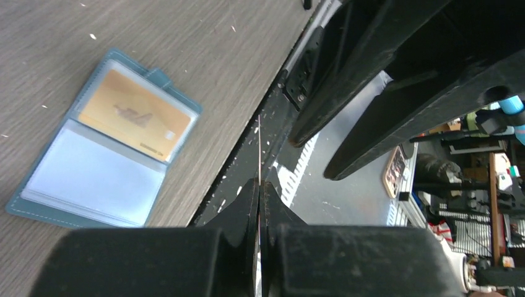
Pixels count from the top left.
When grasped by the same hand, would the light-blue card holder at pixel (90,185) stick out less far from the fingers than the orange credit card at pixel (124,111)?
no

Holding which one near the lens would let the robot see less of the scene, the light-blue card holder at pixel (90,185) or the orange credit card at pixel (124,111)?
the light-blue card holder

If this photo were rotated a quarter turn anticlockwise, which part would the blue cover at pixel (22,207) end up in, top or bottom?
bottom

